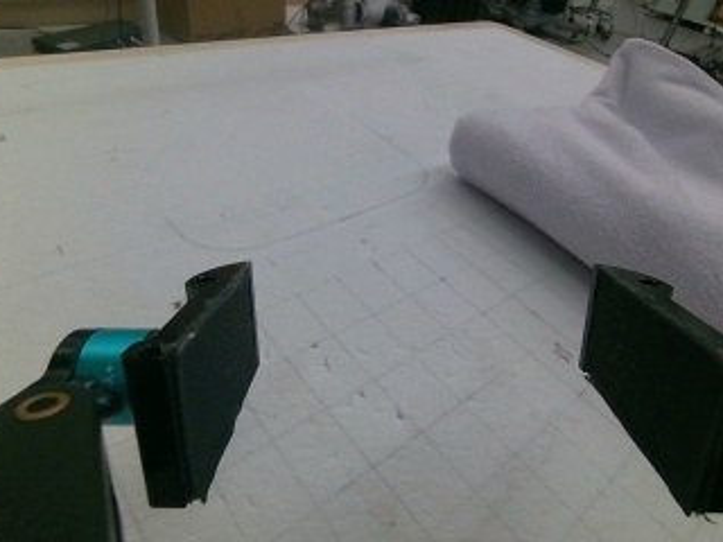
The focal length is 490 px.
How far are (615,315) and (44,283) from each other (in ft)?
0.60

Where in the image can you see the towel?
[685,170]

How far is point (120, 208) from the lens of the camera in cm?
21.6

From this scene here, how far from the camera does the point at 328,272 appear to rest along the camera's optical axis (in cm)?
20.4

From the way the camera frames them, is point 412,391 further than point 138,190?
No

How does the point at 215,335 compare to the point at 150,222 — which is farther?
the point at 150,222

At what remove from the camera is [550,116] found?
0.25 m

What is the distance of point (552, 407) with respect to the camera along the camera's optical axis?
0.17 metres

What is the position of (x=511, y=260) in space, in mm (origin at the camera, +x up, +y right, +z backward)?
(5, 70, -227)

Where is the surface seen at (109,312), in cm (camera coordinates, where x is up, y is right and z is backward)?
(-1.5, -8.8, -17.2)

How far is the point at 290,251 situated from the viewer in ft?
0.69

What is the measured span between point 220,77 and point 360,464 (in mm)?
293

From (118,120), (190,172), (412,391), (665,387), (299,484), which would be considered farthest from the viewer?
(118,120)

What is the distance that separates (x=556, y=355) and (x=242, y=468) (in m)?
0.12

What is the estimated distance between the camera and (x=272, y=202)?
236 mm

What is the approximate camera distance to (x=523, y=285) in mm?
215

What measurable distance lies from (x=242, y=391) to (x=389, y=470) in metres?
0.07

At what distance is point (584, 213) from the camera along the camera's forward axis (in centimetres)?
22.0
